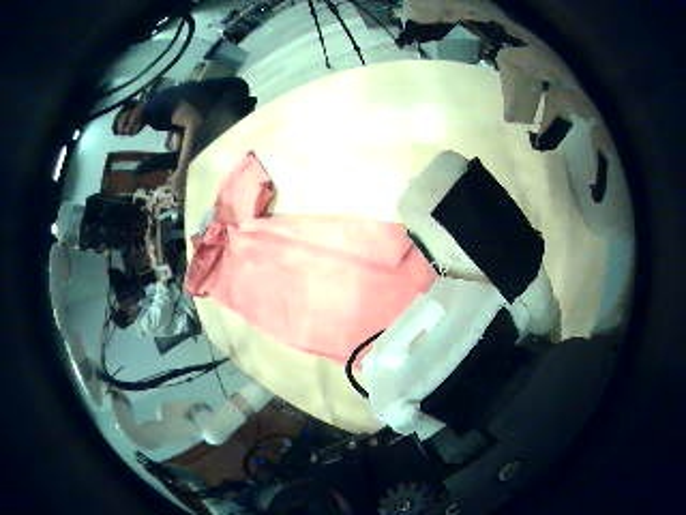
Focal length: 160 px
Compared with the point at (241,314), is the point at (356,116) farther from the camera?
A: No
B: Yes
A
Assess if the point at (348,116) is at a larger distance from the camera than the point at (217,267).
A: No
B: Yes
A
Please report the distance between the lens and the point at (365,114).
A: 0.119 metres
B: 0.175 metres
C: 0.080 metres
B
